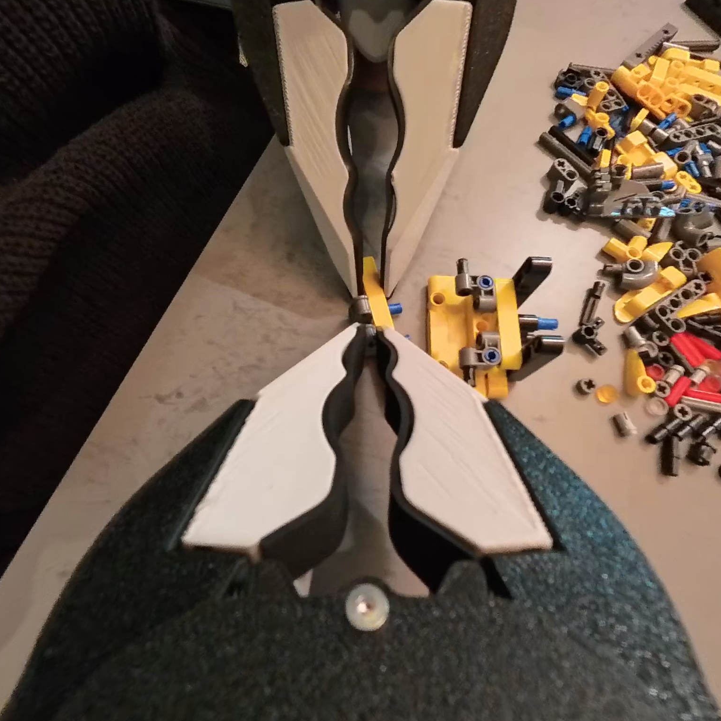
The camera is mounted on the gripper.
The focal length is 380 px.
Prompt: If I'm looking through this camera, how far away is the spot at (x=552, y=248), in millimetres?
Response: Close to 189 mm.

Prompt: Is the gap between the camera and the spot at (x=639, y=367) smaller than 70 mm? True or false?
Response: false

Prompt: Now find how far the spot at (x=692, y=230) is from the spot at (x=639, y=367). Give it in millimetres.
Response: It's about 83 mm.

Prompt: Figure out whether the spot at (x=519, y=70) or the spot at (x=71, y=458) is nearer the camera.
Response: It looks like the spot at (x=71, y=458) is nearer.

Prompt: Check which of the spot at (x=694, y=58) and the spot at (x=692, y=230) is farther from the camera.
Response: The spot at (x=694, y=58) lies farther out.

